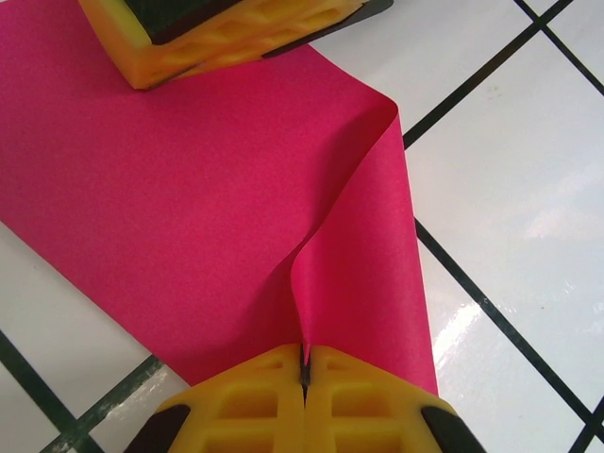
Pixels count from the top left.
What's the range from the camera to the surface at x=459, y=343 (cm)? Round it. approximately 11 cm
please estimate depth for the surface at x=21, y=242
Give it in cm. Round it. approximately 9 cm
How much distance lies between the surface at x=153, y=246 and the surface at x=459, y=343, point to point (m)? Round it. approximately 0.09 m
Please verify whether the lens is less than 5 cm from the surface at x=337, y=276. no
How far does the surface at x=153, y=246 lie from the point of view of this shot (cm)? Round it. approximately 10 cm
